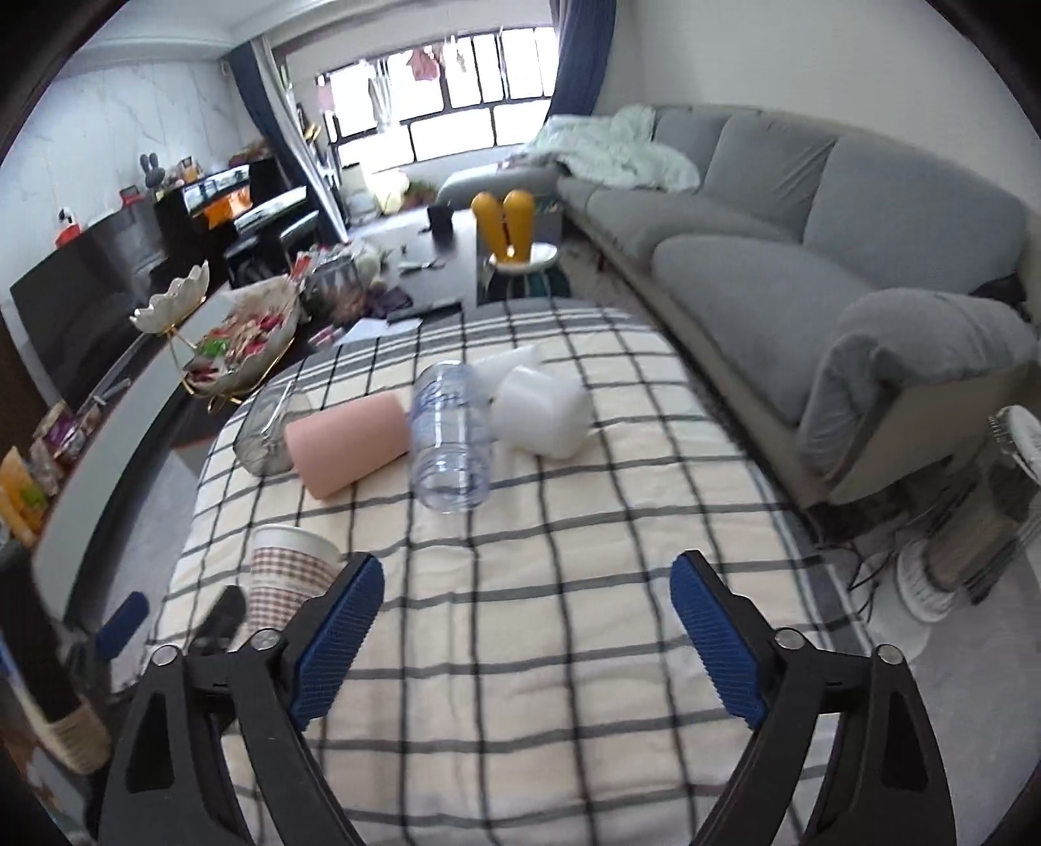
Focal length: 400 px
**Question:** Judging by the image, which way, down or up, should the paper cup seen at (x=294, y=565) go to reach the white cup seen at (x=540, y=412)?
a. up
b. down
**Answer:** a

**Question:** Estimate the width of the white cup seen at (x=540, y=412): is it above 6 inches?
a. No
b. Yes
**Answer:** a

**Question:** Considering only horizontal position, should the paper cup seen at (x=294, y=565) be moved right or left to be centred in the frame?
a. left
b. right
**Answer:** b

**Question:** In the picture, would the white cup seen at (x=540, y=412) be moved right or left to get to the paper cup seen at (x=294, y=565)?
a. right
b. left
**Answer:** b

